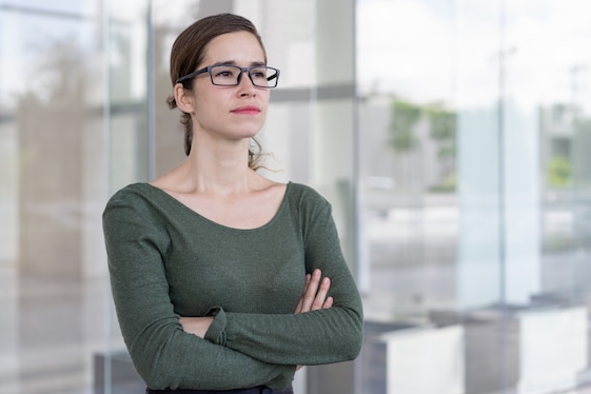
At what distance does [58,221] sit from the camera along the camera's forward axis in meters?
5.20

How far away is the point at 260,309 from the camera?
2037 mm

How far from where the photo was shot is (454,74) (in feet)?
21.3

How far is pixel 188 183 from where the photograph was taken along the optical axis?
2089 millimetres

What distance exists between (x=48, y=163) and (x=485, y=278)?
3.18 m

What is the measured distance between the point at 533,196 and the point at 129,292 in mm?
5407

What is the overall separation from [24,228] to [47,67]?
87 cm

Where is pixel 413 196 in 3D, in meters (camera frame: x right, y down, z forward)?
(0.83, 0.00, 6.61)

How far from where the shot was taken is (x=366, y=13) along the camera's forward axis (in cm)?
600

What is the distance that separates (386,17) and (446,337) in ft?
6.88

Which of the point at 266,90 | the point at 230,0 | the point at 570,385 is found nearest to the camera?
the point at 266,90

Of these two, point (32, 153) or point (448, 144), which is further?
point (448, 144)

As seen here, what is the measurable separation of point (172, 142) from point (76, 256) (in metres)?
1.09

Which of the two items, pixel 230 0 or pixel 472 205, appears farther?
pixel 472 205

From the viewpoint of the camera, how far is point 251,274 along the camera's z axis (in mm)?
2008

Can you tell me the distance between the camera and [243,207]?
2.08m

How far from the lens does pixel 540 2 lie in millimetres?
6805

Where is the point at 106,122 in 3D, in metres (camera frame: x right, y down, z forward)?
(-0.97, -0.38, 4.84)

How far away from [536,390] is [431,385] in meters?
0.95

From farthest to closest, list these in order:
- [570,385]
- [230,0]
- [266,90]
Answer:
1. [570,385]
2. [230,0]
3. [266,90]

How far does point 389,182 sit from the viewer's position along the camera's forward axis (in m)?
6.43

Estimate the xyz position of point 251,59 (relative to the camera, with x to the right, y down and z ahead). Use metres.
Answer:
(-0.10, -0.30, 2.02)
